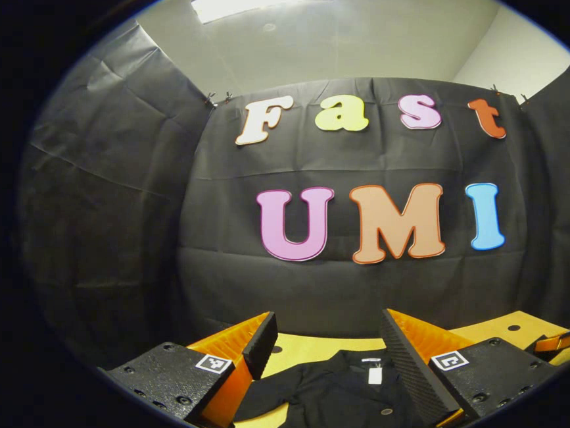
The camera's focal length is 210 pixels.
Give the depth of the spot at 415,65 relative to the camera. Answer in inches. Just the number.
51.7
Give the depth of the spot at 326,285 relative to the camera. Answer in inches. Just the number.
25.7
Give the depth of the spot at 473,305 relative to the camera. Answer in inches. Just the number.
16.6
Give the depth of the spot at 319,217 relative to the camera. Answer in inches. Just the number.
27.6
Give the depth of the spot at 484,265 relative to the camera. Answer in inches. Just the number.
17.0
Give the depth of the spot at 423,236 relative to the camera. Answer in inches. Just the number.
22.3
